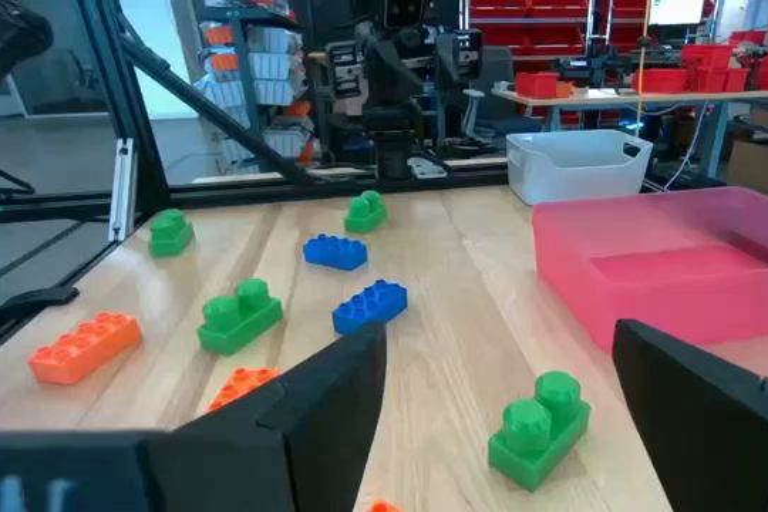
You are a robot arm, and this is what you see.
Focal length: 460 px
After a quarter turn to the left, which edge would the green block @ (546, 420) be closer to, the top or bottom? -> top
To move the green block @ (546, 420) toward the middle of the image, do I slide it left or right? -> left
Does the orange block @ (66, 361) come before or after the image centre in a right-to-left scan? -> after
